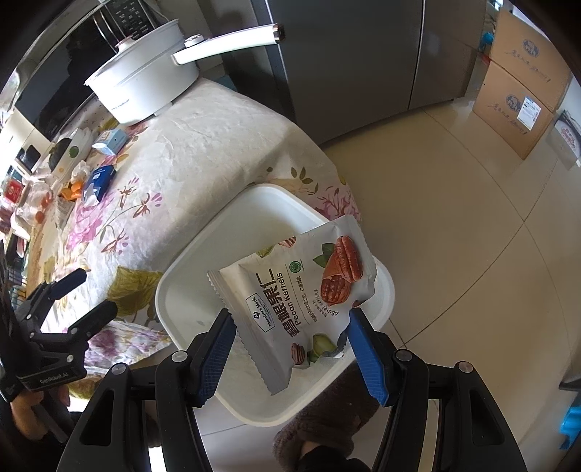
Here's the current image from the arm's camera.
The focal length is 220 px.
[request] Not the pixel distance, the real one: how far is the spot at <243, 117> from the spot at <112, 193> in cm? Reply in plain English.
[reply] From the spot at <243, 117> to the spot at <112, 193> it is 24.2 centimetres.
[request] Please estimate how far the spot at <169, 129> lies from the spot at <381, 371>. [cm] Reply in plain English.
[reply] In the real scene, the spot at <169, 129> and the spot at <381, 371> are separated by 40.8 centimetres, point to point.
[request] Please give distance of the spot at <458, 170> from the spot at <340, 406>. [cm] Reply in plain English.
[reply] Between the spot at <458, 170> and the spot at <340, 406>, the distance is 68.7 centimetres.
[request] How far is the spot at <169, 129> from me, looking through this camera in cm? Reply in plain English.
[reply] The estimated depth of the spot at <169, 129> from the camera is 28.8 centimetres.
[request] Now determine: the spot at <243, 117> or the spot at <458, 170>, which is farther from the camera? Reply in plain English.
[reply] Between the spot at <243, 117> and the spot at <458, 170>, the object deeper in the scene is the spot at <458, 170>.
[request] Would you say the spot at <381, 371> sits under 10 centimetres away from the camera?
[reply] Yep
